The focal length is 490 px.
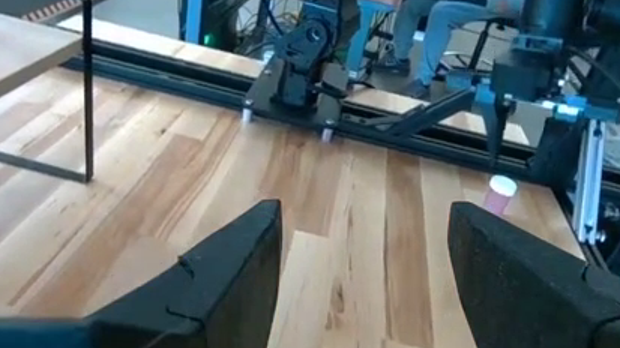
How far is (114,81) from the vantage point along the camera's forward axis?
649 mm

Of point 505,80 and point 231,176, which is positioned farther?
point 231,176

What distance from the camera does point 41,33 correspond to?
1.259ft

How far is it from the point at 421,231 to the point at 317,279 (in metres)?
0.139

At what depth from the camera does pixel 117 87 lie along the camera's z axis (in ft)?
2.097

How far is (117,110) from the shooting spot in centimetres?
59.4

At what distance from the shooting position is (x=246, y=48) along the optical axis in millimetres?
2448

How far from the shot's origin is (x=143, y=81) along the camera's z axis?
0.652 meters

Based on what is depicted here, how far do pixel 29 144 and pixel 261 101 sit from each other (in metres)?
0.268

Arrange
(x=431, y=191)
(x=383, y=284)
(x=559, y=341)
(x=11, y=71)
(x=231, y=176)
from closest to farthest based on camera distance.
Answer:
(x=559, y=341) → (x=11, y=71) → (x=383, y=284) → (x=231, y=176) → (x=431, y=191)

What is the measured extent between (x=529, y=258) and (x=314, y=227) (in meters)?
0.414

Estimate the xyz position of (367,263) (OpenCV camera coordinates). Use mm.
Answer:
(54, 83, 459)

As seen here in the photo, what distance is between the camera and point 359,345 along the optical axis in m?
0.383

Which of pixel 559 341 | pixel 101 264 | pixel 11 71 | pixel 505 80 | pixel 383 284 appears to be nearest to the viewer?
pixel 559 341

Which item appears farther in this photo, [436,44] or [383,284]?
[436,44]

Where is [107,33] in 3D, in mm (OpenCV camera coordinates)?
(-310, -216, 742)

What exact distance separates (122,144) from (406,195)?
32.2 centimetres

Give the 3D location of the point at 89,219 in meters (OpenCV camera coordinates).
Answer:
(-0.194, 0.040, 0.439)

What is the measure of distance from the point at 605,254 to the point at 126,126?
2.147ft

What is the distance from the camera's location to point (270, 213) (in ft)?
0.320

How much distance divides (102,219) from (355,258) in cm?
23.1

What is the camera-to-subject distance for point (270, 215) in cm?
9.7

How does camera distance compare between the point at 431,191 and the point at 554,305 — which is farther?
the point at 431,191
